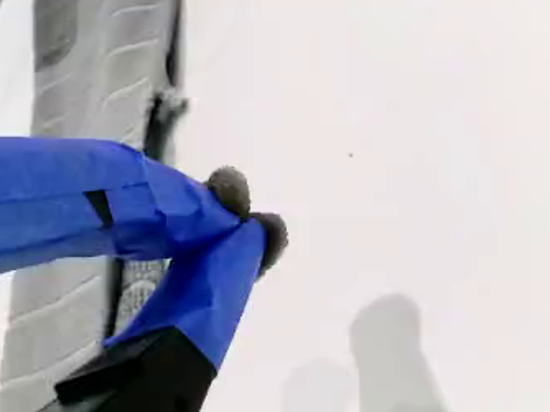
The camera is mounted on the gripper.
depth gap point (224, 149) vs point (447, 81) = 7 cm.
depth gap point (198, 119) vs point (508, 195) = 11 cm.
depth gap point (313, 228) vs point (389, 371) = 3 cm.
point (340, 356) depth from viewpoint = 16 cm.
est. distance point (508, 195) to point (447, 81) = 3 cm.
